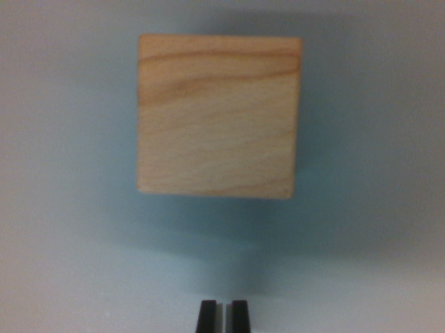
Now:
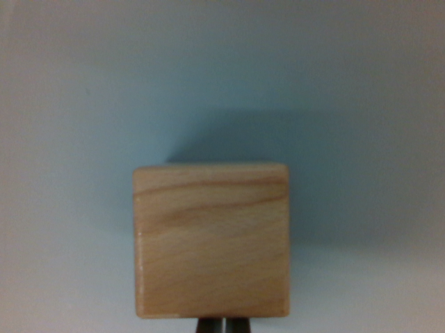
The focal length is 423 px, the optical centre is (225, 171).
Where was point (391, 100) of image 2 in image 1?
out of view
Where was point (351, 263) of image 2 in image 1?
[359, 77]
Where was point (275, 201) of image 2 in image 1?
moved
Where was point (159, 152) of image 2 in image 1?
out of view
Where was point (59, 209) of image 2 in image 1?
[54, 23]
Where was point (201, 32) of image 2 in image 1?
out of view
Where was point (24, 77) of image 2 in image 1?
out of view
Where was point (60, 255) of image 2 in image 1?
[55, 72]
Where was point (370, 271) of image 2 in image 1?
[379, 84]
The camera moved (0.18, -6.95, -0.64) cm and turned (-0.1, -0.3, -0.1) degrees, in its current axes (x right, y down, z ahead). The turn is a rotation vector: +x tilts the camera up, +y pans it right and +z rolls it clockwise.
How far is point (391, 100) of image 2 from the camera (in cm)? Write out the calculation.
Same point in image 1: out of view, so can't triangulate
Depth by eye ~ 15.7 cm
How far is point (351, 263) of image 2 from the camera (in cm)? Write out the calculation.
Same point in image 1: (359, 77)
Lens distortion: small
Without the rotation = (359, 77) rotated by (0.1, 0.3, 0.1) degrees = (362, 76)
Parallax in y = 76 - 263 = -187 px
Pixels from centre = 76 - 171 = -95 px
Depth = (focal length * move down - pixels from centre * move ahead) / parallax = (423 * (-6.95) - (-95) * (-0.64)) / (-187) = (-2939.85 - 60.8) / (-187) = -3000.65 / (-187) = 16.0 cm
